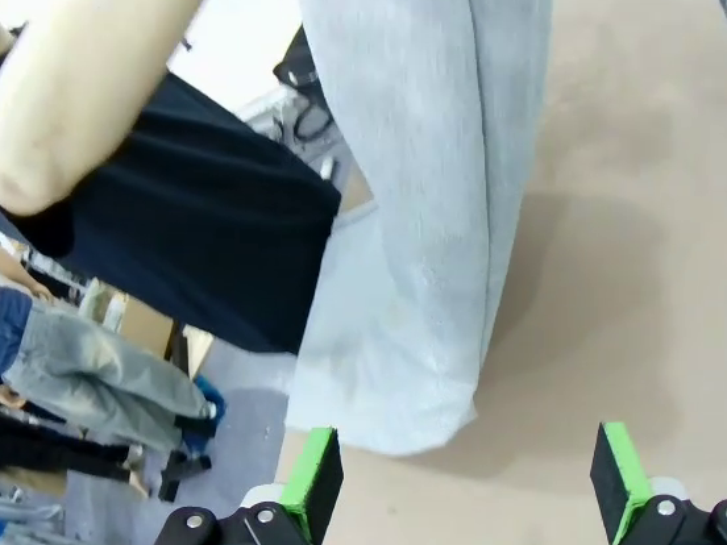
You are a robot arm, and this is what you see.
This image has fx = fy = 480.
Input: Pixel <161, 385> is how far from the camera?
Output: Approx. 1.912m.
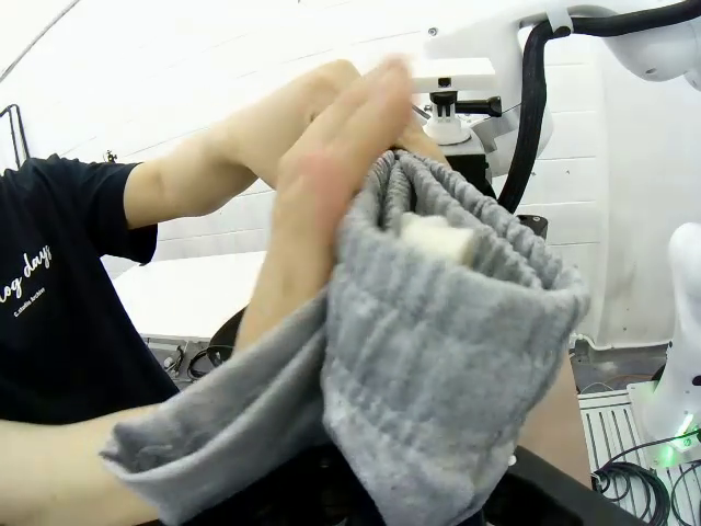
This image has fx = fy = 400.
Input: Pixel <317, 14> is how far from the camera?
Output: Approx. 1.549m.
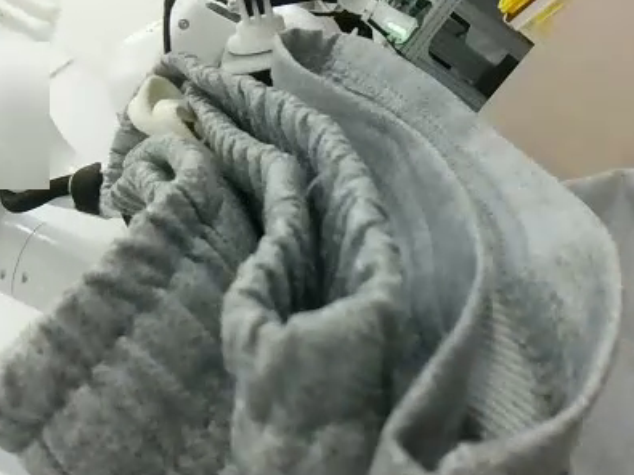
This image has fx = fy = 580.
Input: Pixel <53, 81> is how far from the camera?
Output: Approx. 4.223m.
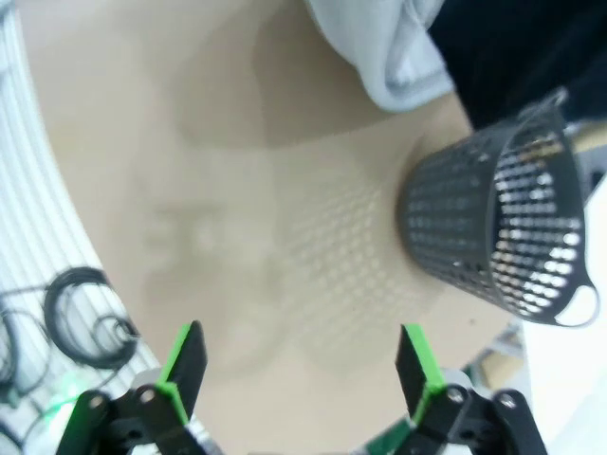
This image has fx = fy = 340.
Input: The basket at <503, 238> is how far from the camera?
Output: Approx. 0.493m.
